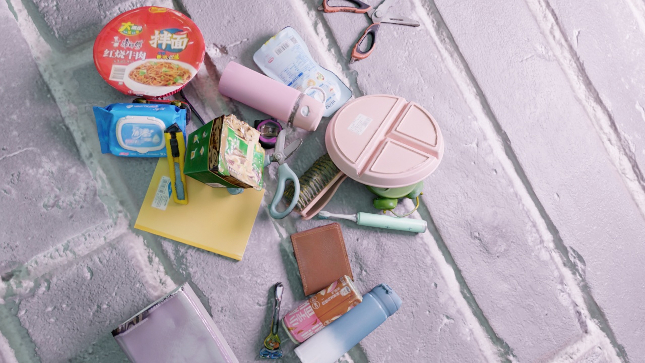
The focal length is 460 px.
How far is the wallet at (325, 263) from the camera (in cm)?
89.1
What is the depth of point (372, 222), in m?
0.906
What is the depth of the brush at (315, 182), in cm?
89.4
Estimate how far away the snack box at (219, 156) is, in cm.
82.4
